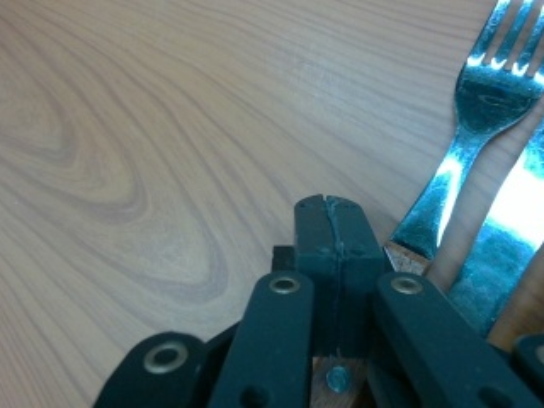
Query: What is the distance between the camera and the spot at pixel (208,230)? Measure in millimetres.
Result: About 127 millimetres
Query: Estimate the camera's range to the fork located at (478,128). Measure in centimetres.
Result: About 10.6 centimetres
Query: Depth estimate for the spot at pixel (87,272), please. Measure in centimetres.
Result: About 14.0 centimetres
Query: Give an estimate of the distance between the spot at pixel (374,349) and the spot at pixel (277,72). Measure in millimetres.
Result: About 104 millimetres
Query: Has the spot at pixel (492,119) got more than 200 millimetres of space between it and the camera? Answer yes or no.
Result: No
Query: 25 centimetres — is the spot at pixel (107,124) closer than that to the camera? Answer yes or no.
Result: Yes
